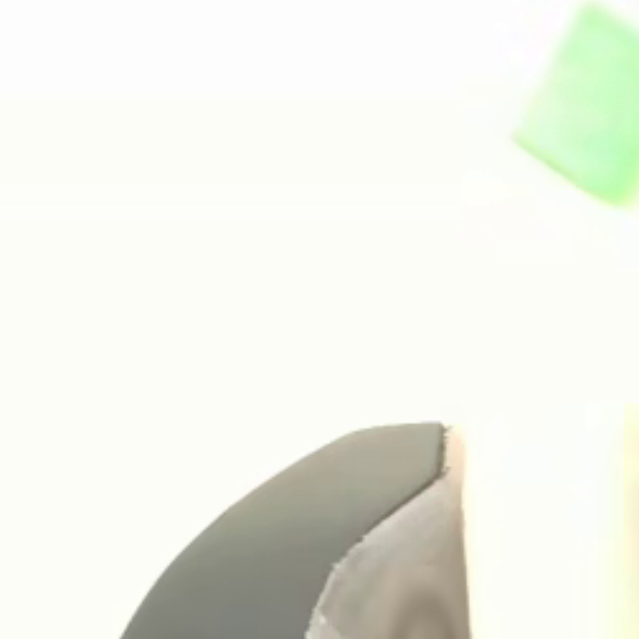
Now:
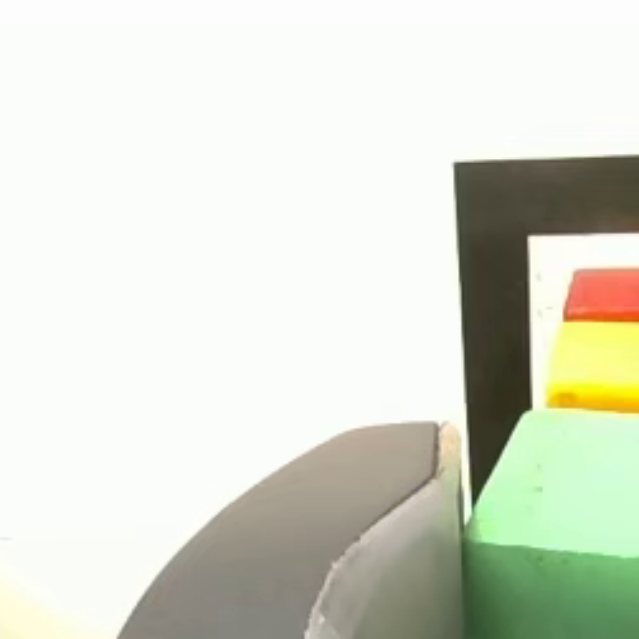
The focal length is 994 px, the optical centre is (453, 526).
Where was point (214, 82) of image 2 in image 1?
out of view
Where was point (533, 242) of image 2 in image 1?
out of view
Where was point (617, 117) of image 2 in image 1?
out of view
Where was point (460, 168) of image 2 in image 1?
out of view
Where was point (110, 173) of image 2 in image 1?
out of view
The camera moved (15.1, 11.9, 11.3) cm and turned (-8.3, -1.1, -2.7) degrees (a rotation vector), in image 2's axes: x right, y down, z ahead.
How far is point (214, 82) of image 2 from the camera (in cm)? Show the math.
Match in image 1: out of view, so can't triangulate
Depth by eye ≈ 24.4 cm
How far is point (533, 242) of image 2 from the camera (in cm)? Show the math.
Match in image 1: out of view, so can't triangulate
Depth by eye ≈ 24.9 cm
